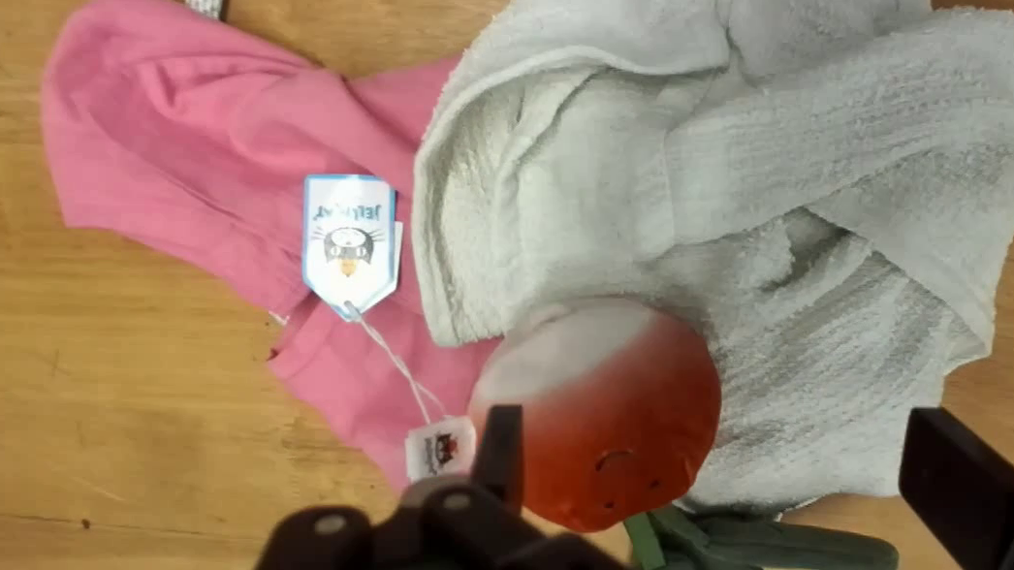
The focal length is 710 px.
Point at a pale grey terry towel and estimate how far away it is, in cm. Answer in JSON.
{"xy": [752, 185], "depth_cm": 21.7}
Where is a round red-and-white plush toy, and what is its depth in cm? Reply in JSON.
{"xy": [603, 412], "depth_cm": 20.8}
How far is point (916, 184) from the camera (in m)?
0.228
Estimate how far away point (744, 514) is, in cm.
28.6
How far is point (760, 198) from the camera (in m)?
0.218
